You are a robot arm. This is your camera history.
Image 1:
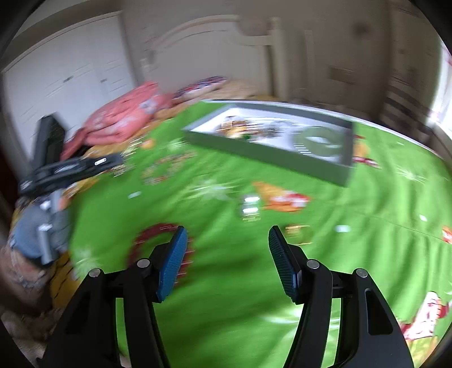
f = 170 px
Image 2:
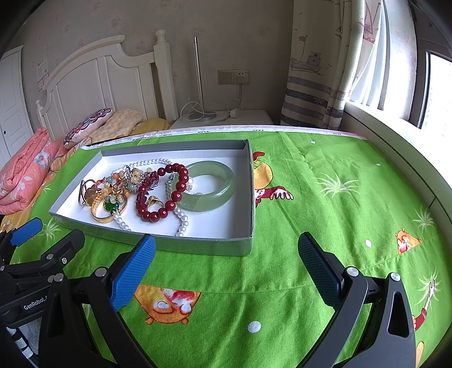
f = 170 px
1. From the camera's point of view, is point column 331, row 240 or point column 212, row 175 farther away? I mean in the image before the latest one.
point column 212, row 175
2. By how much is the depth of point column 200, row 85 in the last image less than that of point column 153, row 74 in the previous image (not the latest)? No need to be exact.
66 cm
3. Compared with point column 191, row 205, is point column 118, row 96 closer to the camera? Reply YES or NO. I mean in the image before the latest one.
NO
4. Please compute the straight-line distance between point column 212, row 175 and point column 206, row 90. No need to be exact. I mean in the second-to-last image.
90 cm
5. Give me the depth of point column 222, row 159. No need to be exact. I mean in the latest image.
27 cm
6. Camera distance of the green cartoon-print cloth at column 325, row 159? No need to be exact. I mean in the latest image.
27 cm
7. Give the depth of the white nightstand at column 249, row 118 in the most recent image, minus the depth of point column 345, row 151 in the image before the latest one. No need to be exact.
60 cm
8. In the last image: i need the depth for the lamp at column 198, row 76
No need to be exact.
77 cm
